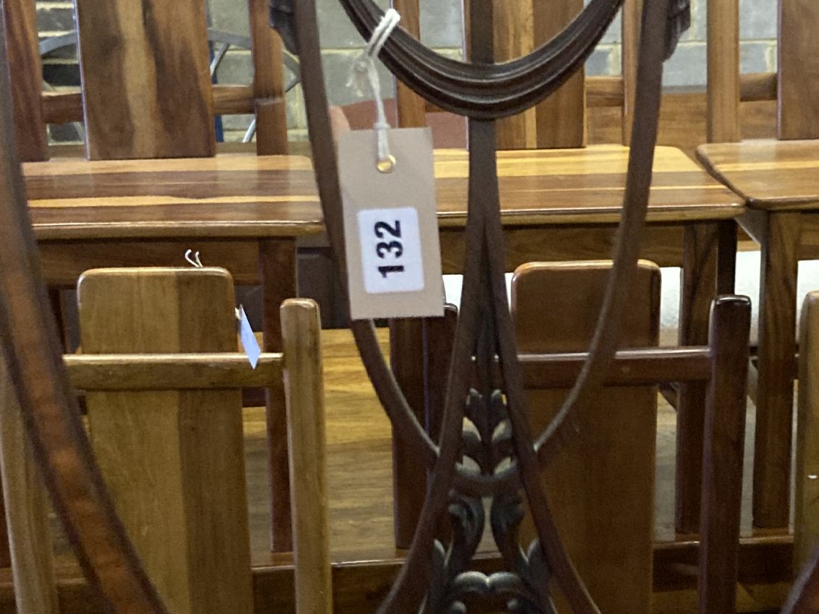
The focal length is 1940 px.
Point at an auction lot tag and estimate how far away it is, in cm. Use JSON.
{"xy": [390, 226], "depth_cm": 88.3}
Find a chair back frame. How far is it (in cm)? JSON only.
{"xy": [480, 378], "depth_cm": 92.8}
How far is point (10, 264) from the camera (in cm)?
87.1
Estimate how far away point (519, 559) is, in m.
0.929
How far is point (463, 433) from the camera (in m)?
0.923
